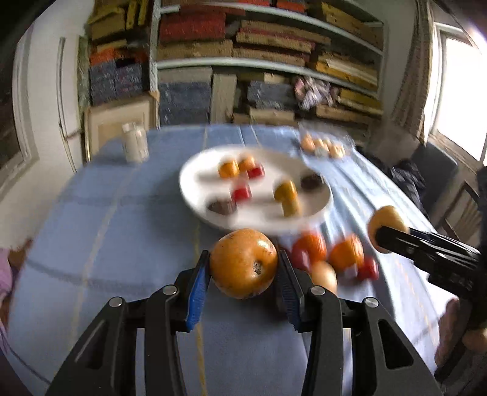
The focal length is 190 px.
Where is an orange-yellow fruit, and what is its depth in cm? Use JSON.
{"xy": [244, 257], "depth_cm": 9.7}
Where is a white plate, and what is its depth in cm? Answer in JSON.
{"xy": [201, 185], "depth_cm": 31.4}
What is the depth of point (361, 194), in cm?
35.8
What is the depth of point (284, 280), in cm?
9.0
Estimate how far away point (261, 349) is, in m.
0.138
